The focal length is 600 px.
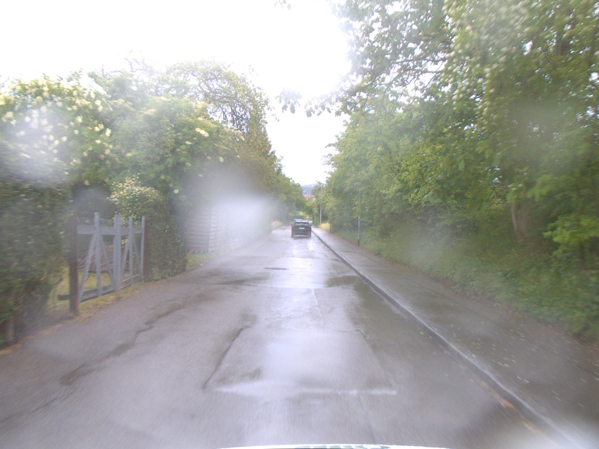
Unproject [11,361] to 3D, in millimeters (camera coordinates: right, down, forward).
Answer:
(-2995, 1360, 6363)

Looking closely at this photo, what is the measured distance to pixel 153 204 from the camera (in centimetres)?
1375

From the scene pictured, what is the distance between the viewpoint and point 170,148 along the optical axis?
15.1m

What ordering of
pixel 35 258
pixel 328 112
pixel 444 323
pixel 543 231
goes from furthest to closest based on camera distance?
pixel 328 112, pixel 543 231, pixel 444 323, pixel 35 258

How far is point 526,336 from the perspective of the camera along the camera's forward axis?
7.69 metres

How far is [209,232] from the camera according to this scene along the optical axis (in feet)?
79.3

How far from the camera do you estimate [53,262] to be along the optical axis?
7986 millimetres

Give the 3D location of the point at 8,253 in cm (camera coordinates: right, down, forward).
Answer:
(-320, 31, 671)

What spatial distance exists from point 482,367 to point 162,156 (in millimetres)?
10656

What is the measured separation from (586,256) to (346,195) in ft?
105

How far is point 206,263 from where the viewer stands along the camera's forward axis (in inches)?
803

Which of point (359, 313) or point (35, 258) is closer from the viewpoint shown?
point (35, 258)

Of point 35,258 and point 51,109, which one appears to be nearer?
point 35,258

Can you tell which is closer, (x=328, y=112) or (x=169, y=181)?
(x=328, y=112)

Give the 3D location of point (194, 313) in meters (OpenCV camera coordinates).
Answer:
(-1.69, 1.37, 9.77)

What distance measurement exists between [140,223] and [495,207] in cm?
921

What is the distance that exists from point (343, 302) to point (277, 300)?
1.28 metres

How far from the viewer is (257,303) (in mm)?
11361

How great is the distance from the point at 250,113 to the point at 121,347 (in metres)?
26.5

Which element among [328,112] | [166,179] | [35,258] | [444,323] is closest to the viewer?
[35,258]

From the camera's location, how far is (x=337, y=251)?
28.7m

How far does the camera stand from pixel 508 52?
644 centimetres

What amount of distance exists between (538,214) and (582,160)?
3179 millimetres
